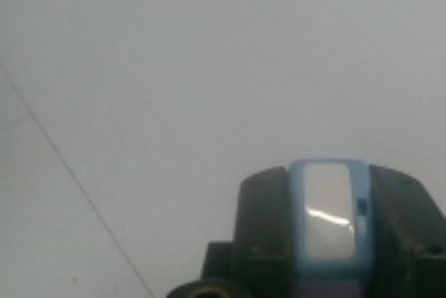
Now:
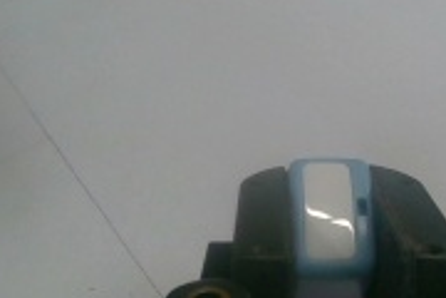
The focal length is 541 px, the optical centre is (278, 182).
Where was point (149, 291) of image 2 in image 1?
[136, 284]
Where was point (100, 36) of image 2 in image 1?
[89, 9]
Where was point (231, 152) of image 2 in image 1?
[226, 139]
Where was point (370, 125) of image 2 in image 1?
[372, 116]
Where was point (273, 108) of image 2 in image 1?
[271, 93]
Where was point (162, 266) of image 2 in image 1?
[150, 258]
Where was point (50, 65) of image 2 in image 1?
[36, 38]
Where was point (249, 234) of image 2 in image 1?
on the gripper
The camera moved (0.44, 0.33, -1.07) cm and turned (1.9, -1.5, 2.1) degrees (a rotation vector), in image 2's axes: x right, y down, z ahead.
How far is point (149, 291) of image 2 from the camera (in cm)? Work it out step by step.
Same point in image 1: (136, 284)
Lens distortion: small
With the camera's turn undone = (136, 284) rotated by (-1.9, 1.5, -2.1) degrees = (154, 307)
Disparity in y = 307 - 291 = 16 px
Pixels from centre = 307 - 182 = 125 px
Depth = (focal length * move down - pixels from centre * move ahead) / disparity = (541 * 0.33 - 125 * (-1.07)) / 16 = (178.53 - (-133.75)) / 16 = 312.28 / 16 = 19.5 cm
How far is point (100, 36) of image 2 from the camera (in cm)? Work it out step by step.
Same point in image 1: (89, 9)
Lens distortion: small
With the camera's turn undone = (89, 9) rotated by (-1.9, 1.5, -2.1) degrees = (101, 37)
Disparity in x = 101 - 100 = 1 px, too small to triangulate
Estimated depth: about 28.9 cm
